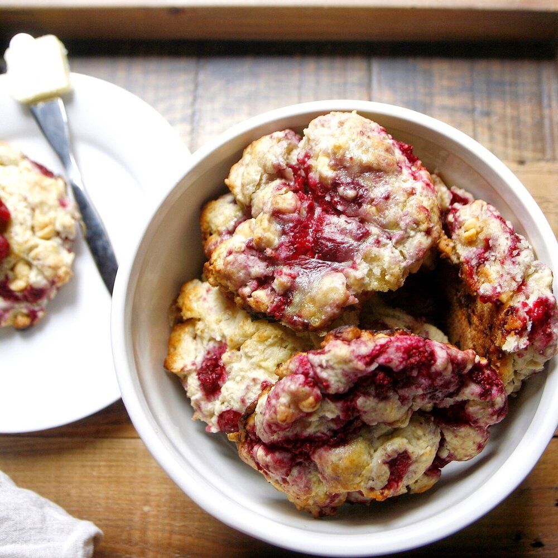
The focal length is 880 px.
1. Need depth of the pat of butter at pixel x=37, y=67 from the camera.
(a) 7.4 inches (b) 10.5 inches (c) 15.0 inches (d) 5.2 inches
(c)
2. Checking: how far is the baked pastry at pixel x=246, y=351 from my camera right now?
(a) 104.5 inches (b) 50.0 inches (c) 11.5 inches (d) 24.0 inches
(c)
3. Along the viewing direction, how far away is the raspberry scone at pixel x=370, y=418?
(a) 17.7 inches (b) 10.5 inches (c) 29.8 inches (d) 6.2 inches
(b)
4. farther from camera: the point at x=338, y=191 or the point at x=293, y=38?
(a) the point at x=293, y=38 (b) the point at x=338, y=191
(a)
